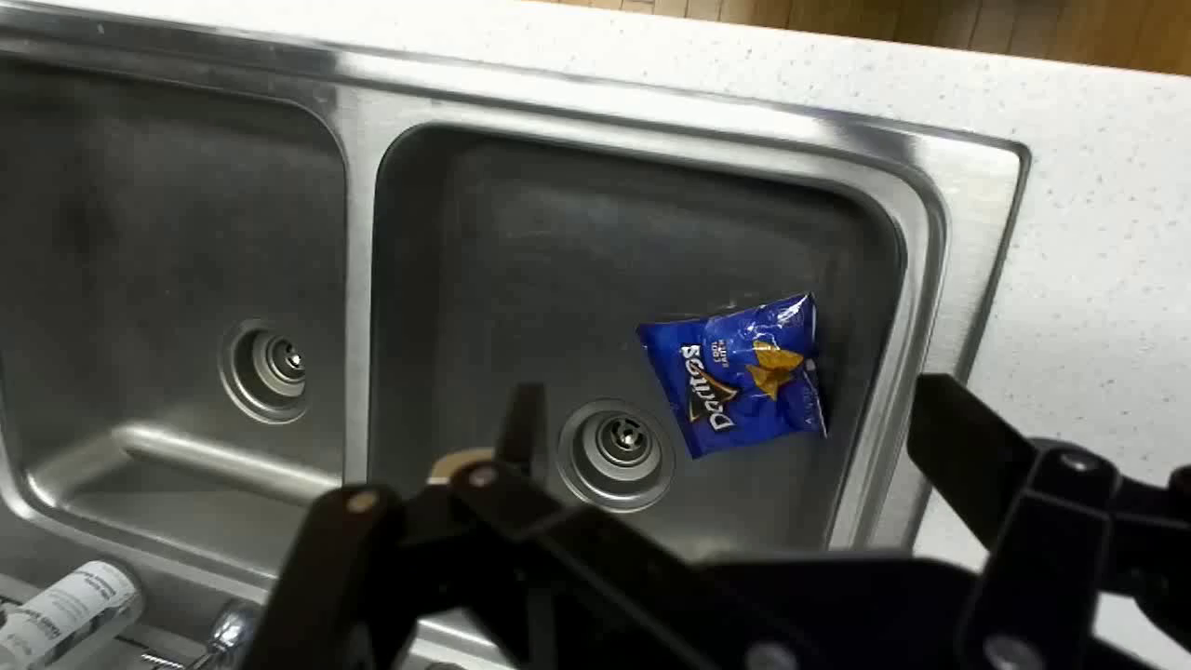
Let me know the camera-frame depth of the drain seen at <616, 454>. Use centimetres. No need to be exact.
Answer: around 67 cm
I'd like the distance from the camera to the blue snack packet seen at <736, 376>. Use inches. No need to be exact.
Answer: around 21 in
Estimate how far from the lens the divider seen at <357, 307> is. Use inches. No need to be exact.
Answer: around 20 in
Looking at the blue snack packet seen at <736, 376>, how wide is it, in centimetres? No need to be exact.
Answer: around 12 cm
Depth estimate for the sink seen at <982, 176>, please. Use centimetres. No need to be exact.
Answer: around 38 cm
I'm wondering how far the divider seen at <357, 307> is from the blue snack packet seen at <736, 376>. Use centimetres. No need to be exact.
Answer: around 30 cm
